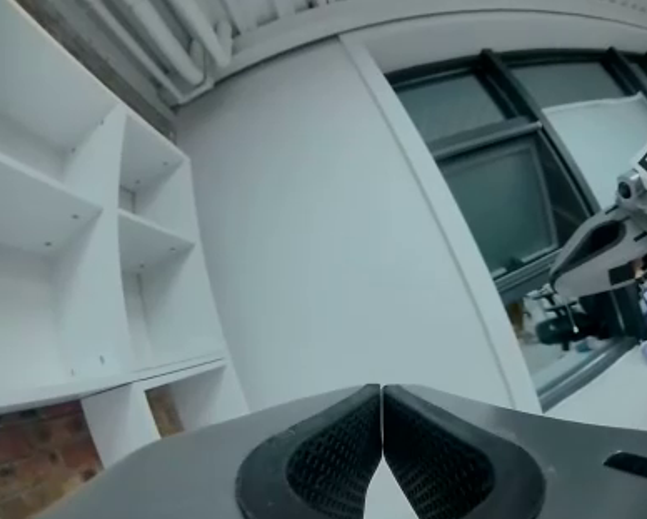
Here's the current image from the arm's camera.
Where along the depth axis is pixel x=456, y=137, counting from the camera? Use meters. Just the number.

1.170

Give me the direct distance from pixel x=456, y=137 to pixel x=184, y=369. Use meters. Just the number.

1.504

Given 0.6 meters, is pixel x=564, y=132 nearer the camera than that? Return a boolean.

false

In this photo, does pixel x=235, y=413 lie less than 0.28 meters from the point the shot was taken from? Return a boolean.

false

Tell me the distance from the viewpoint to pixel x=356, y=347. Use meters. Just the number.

0.869

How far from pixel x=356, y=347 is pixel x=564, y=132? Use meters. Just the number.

1.957

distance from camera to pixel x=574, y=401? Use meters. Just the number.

0.810

